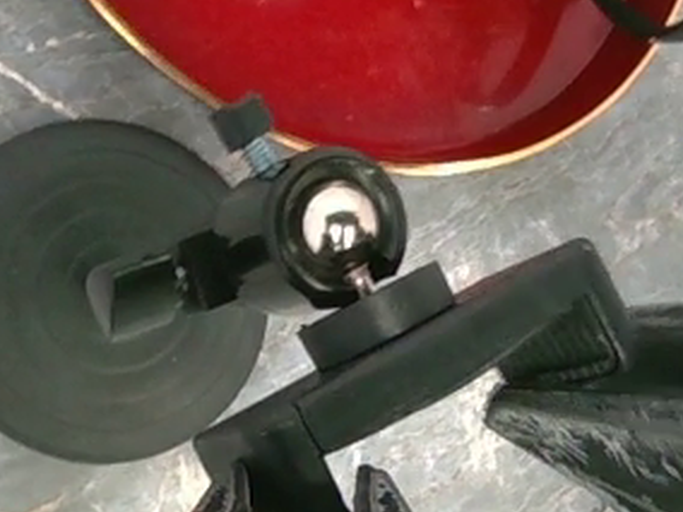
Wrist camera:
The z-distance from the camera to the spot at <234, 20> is 13.4 inches.
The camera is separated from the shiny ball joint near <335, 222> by 6.2 inches.
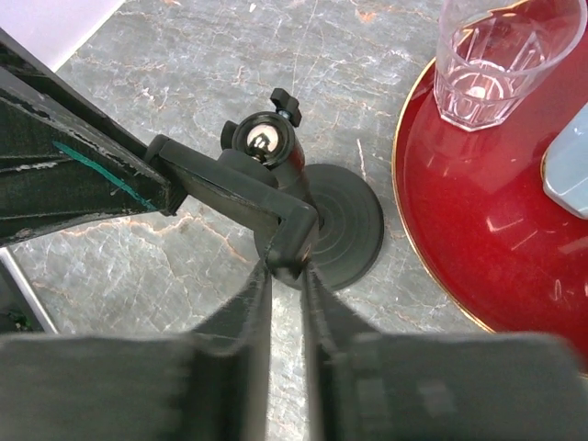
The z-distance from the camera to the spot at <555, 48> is 9.0 inches.
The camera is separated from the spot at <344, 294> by 11.7 inches.
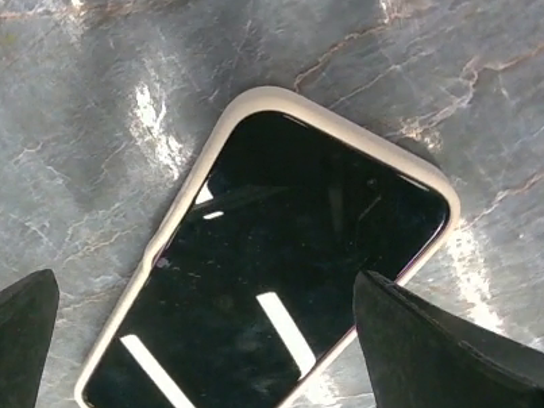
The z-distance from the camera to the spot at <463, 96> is 5.9 inches.
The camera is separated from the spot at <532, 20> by 5.5 inches.
